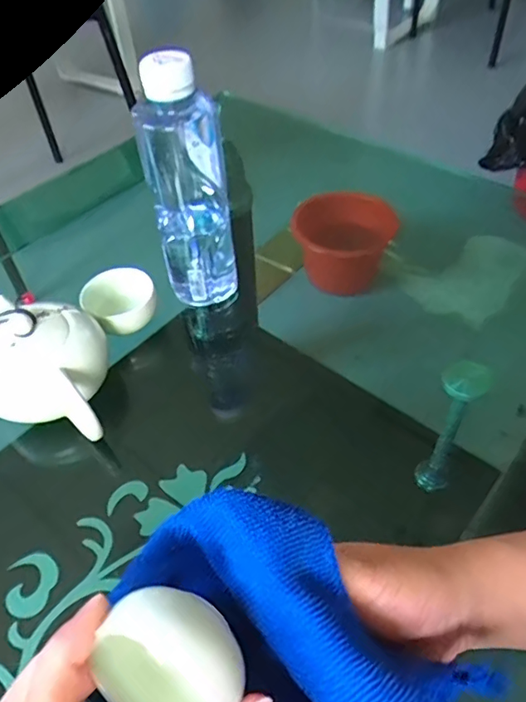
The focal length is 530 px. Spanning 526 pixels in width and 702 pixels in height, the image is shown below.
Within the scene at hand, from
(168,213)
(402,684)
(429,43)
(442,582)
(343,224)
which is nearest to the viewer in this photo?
(402,684)

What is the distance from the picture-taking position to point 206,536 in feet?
0.716

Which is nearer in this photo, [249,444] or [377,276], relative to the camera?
[249,444]

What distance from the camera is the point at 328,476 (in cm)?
64.9

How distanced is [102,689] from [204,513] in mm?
73

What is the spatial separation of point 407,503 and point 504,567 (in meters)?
0.376

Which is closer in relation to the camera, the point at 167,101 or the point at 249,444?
the point at 167,101

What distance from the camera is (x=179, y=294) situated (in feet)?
1.451

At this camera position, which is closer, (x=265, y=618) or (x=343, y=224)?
(x=265, y=618)

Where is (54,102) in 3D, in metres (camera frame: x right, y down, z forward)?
(-0.724, -0.863, 1.846)

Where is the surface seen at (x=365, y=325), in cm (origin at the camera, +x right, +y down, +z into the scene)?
(20.5, -5.1, 106.1)

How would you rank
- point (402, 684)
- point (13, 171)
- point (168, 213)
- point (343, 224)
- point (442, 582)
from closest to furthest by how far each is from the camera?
point (402, 684) → point (442, 582) → point (168, 213) → point (343, 224) → point (13, 171)

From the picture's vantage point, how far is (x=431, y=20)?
2.014 m

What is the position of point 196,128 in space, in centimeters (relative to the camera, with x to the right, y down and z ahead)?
(-4.8, -16.0, 38.1)

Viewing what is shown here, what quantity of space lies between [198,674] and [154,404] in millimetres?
532

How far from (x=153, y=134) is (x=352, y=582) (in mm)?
285

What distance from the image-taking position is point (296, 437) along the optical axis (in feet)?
2.110

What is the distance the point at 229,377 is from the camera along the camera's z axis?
645mm

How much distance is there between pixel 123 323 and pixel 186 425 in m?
0.313

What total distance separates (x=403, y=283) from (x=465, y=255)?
0.136m

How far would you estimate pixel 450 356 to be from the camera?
3.396 feet

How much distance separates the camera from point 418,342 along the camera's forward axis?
103.0 centimetres

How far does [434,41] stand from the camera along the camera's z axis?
2.032 meters
